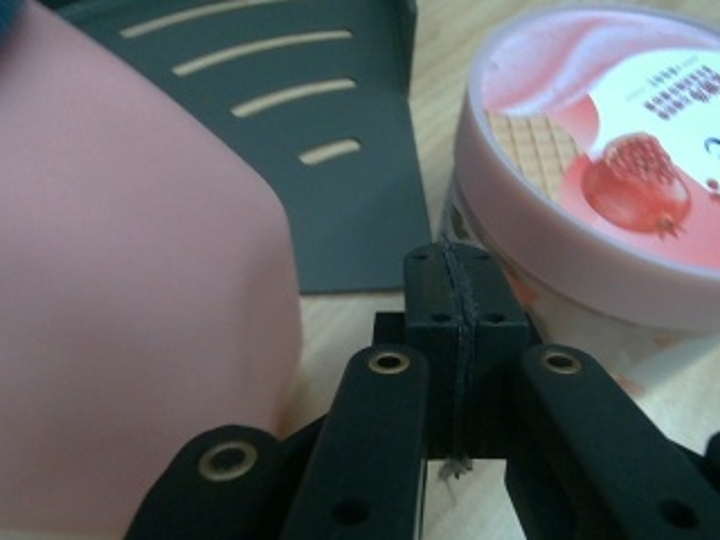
Operator: Could you figure out which of pixel (316, 363) and the tub at (667, 178) is farther away?
Robot: Pixel (316, 363)
Operator: Could you figure out which of pixel (277, 30) and pixel (311, 142) is farther away?
Robot: Pixel (277, 30)
Operator: Could you figure out which of pixel (374, 66) and pixel (493, 235) is farther away?
Robot: Pixel (374, 66)
Operator: Could you figure out which of pixel (473, 349) and pixel (426, 122) is farther away?
Robot: Pixel (426, 122)
Operator: How far is the tub at (667, 178) away from pixel (316, 363)?
Robot: About 4.2 in
